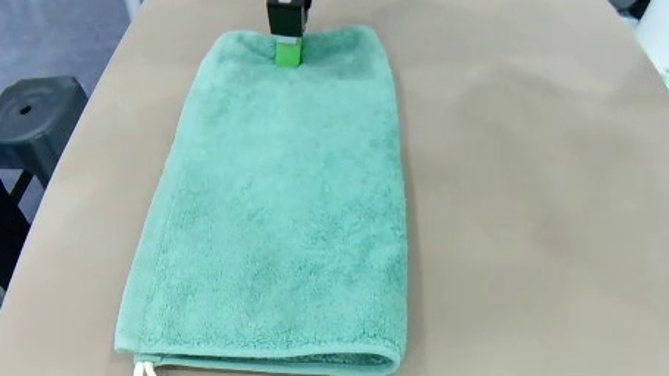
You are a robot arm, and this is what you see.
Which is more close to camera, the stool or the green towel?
the green towel
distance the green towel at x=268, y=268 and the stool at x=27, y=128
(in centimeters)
110.1 cm
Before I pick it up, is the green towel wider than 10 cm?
yep
